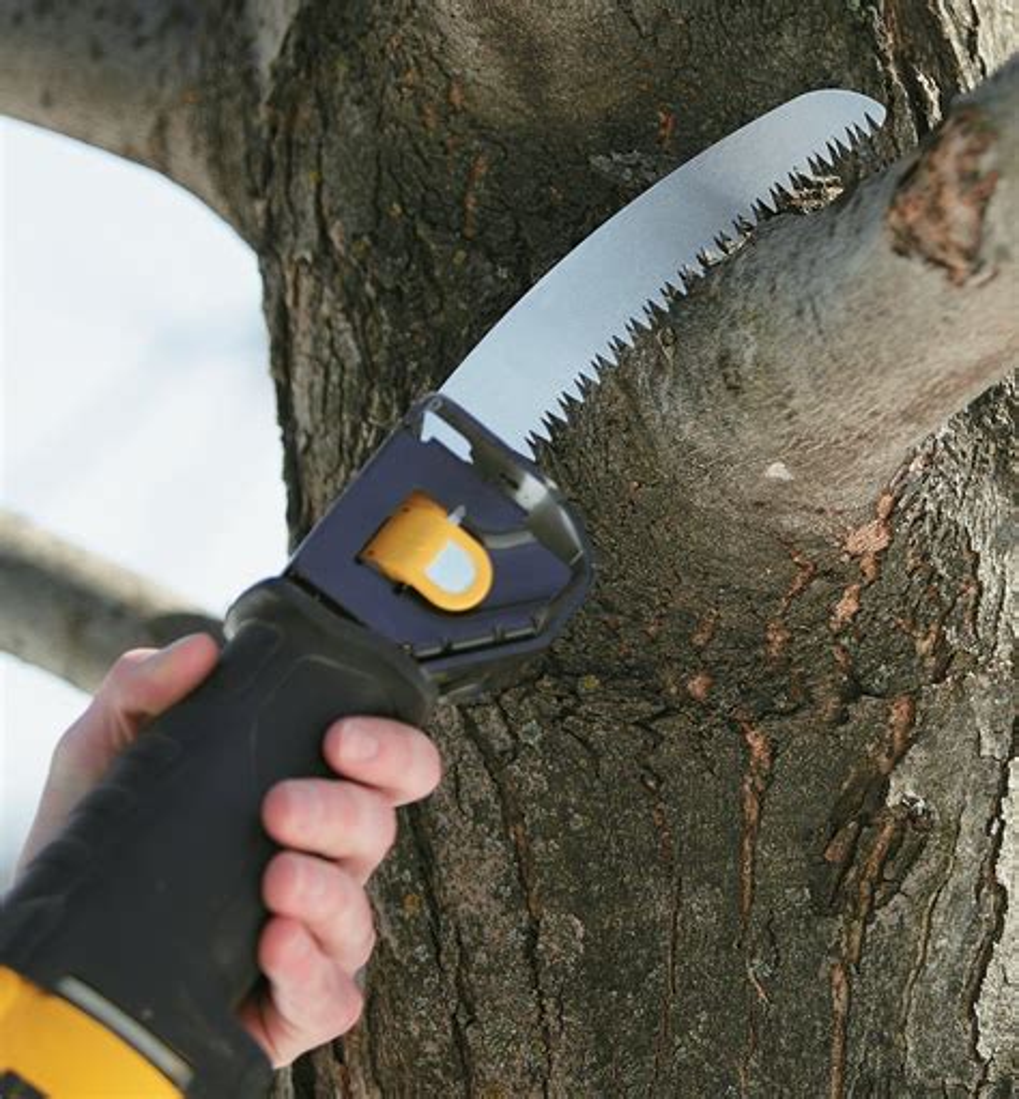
How big is the yellow trigger lever seen at (433, 555) along its longest side? Roughly 35 mm
Can you tell whether the blade guard seen at (484, 521) is broader than 90 mm? Nope
The yellow trigger lever seen at (433, 555) — how wide is it in reality? Roughly 24 mm
How far away from the viewer does the blade guard seen at (484, 521) sit? Roughly 779 mm
